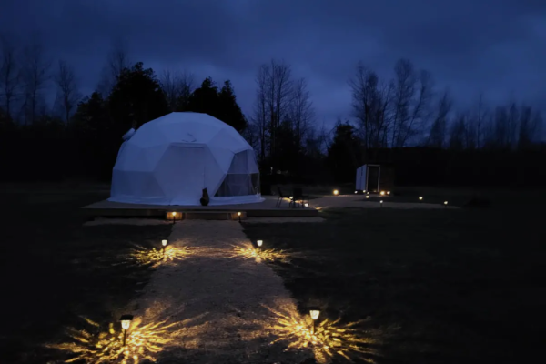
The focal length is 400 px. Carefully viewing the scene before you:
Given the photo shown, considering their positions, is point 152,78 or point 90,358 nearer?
point 90,358

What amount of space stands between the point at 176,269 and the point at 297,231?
4865 mm

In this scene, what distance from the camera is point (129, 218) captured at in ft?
41.8

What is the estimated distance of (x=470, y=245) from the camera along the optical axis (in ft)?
29.5

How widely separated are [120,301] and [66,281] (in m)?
1.35

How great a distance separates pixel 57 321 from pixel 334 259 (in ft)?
14.9

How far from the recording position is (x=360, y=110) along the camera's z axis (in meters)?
34.7

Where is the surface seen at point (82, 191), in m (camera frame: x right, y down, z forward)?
(-11.78, 0.59, 24.81)

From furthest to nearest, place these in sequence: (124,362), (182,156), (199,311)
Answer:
1. (182,156)
2. (199,311)
3. (124,362)

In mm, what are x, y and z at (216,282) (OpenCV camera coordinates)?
(-782, 1383, 5523)

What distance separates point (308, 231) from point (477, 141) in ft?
124

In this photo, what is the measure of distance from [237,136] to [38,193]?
45.6 ft

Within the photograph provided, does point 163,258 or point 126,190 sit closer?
point 163,258

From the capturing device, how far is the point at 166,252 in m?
7.52

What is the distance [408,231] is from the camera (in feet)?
35.9

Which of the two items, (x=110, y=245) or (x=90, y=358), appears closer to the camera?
(x=90, y=358)

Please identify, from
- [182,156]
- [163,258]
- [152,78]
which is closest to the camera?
[163,258]

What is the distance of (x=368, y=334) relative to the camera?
3916mm

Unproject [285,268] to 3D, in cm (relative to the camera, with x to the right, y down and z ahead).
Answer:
(20, 140, 647)

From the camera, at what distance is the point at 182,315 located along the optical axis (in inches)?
169

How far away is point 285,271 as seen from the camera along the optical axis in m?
6.29

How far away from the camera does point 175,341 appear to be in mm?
3617

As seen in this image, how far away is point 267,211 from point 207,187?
2.68 meters
